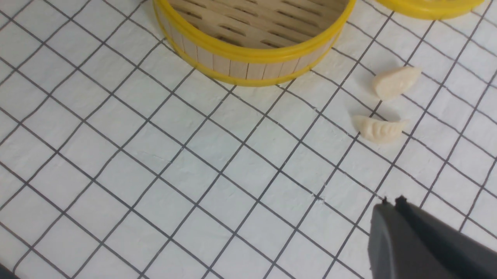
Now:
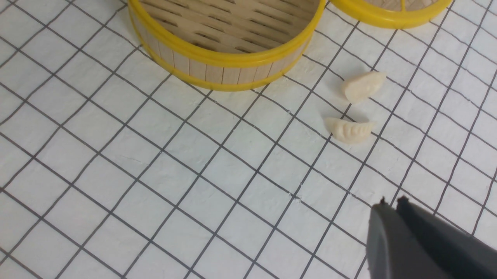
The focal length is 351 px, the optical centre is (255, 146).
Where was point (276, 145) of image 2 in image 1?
[300, 143]
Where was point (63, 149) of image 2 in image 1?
[86, 144]
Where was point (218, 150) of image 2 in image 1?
[241, 147]
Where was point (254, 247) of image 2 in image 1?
[275, 248]
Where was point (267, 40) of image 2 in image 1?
[294, 33]
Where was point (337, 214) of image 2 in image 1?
[362, 217]
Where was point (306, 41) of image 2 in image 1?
[337, 33]
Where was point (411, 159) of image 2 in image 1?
[444, 161]
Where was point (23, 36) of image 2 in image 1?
[48, 29]
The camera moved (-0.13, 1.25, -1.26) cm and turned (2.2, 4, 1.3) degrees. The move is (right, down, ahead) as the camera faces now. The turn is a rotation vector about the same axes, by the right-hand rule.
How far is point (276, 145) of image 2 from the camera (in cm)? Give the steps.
Same point in image 1: (300, 143)
Lens distortion: small
With the camera's turn undone = (300, 143) rotated by (-2.2, -4, -1.3) degrees = (275, 156)
Disparity in y = 156 − 145 = 11 px
Pixels from centre = 156 − 146 = 10 px
Depth = (focal length × move down − pixels from centre × move ahead) / disparity = (351 × 1.25 − 10 × (-1.26)) / 11 = (438.75 − (-12.6)) / 11 = 451.35 / 11 = 41.0 cm
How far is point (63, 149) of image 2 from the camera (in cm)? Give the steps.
Same point in image 1: (86, 144)
Lens distortion: small
With the camera's turn undone = (86, 144) rotated by (-2.2, -4, -1.3) degrees = (55, 162)
Disparity in y = 162 − 149 = 13 px
Pixels from centre = 162 − 146 = 16 px
Depth = (focal length × move down − pixels from centre × move ahead) / disparity = (351 × 1.25 − 16 × (-1.26)) / 13 = (438.75 − (-20.16)) / 13 = 458.91 / 13 = 35.3 cm
